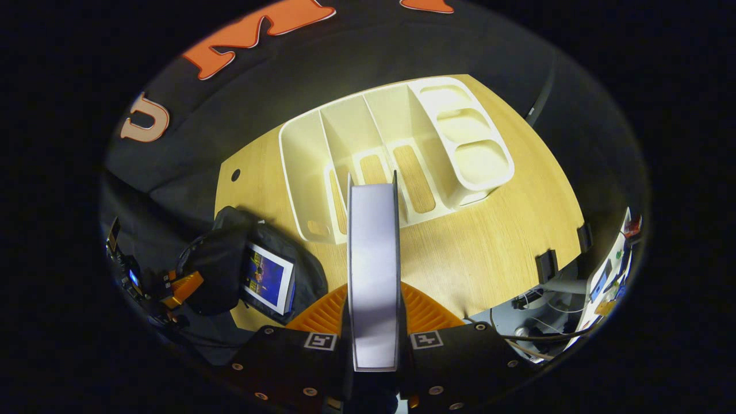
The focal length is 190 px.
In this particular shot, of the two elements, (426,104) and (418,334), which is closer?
(418,334)

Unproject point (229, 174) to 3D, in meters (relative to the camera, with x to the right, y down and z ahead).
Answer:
(-0.582, -0.181, 0.586)

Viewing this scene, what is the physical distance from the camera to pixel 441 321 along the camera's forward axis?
0.080 meters

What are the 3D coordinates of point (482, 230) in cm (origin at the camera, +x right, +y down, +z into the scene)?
(22.9, 4.2, 32.7)

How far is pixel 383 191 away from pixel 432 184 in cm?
27.1

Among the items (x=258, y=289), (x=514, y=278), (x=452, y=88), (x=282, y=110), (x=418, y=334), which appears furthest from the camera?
(x=282, y=110)

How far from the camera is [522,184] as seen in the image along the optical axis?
321 millimetres

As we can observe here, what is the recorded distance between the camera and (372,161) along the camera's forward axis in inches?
16.67

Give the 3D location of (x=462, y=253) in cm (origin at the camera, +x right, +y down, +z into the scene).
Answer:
(18.3, 9.2, 32.7)

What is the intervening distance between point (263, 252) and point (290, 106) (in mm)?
514

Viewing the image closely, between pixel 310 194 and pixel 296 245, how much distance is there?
0.144 m

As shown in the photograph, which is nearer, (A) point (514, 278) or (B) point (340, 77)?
(A) point (514, 278)

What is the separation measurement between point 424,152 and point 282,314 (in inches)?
21.68

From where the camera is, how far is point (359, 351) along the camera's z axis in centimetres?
9.6

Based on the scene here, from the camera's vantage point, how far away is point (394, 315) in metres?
0.106

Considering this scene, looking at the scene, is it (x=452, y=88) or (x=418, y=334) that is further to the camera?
(x=452, y=88)

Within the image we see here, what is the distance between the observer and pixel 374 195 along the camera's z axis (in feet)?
0.444

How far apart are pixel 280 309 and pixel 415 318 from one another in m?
0.418

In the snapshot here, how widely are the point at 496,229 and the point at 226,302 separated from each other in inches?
26.31

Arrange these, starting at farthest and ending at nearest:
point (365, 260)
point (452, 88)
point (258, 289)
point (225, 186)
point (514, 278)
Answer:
1. point (225, 186)
2. point (258, 289)
3. point (514, 278)
4. point (452, 88)
5. point (365, 260)

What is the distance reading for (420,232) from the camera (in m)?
0.354

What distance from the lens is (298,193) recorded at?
0.308 meters

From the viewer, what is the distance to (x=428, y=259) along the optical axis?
1.116 ft
